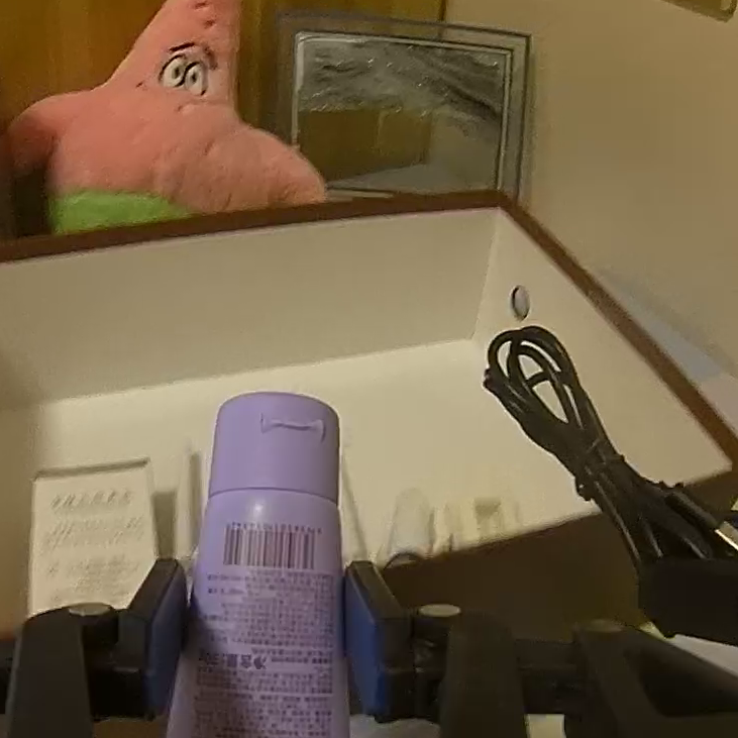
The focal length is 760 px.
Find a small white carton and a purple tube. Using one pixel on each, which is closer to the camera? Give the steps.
Small white carton: pixel (92, 536), depth ≈ 33.7 cm
Purple tube: pixel (269, 561), depth ≈ 14.2 cm
Compare the depths: 14.2 < 33.7
Closer: purple tube
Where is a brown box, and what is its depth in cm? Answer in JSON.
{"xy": [672, 400], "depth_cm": 31.5}
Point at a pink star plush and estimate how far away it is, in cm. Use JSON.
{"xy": [178, 137], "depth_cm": 48.1}
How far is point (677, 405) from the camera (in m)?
0.31
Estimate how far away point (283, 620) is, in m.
0.14
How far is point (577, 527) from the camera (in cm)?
24.8
